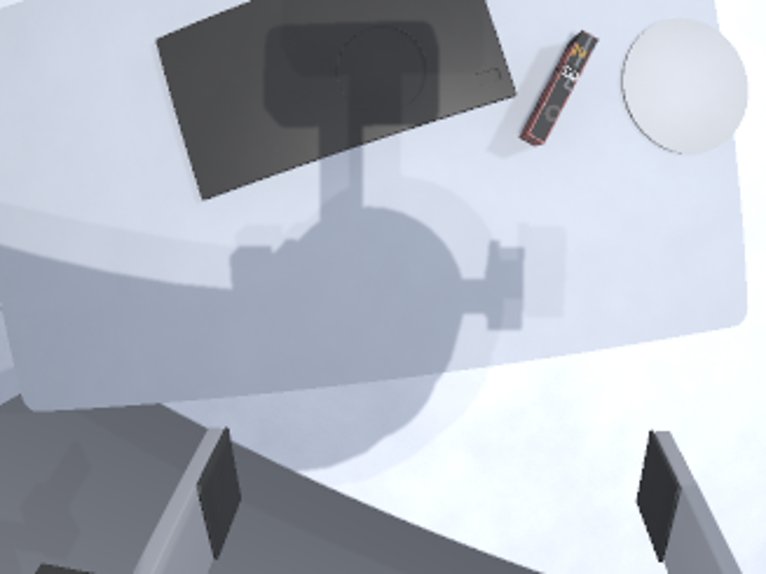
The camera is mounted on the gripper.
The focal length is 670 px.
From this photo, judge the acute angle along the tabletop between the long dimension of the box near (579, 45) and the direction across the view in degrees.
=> 63
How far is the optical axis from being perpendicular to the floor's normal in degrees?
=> 80
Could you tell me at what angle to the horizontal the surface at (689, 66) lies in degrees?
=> 0
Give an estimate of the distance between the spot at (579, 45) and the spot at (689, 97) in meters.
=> 0.09
